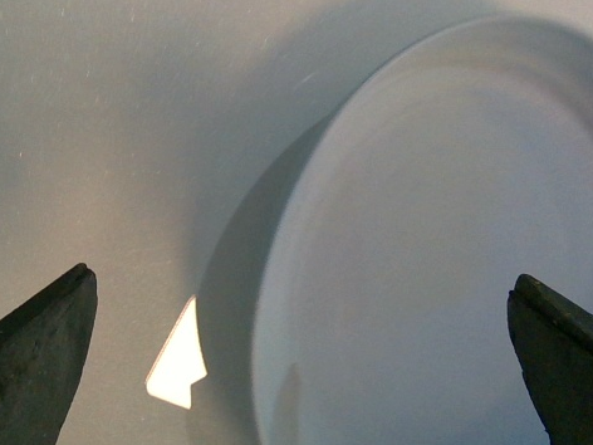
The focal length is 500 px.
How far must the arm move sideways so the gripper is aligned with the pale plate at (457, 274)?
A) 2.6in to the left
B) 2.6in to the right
B

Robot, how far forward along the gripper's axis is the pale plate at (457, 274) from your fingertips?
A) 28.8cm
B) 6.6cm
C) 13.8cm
B

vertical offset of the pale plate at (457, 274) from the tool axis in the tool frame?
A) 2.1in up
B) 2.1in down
B

